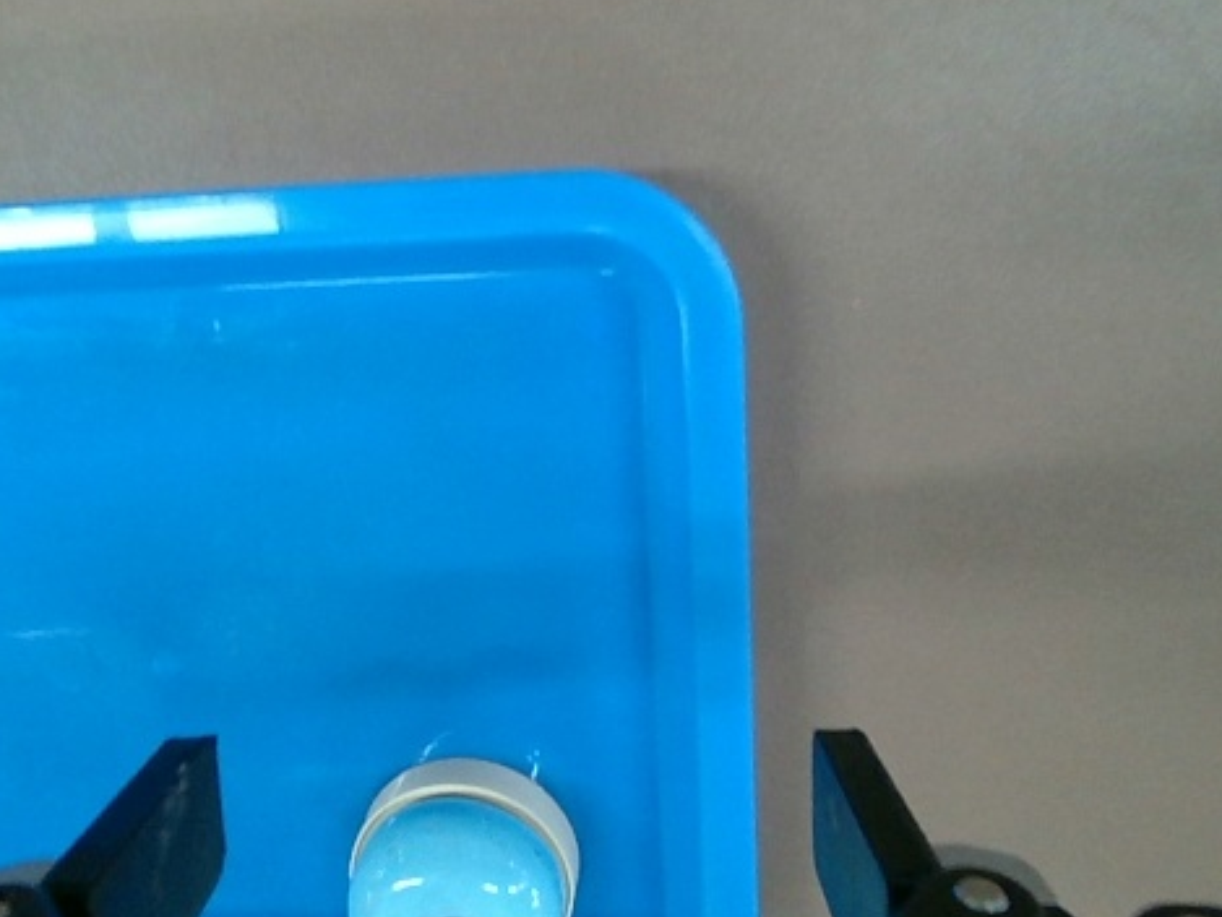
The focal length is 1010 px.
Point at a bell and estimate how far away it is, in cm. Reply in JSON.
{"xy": [465, 868], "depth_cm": 25.7}
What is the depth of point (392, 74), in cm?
25.4
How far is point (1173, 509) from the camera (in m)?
0.26
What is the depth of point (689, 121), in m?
0.25
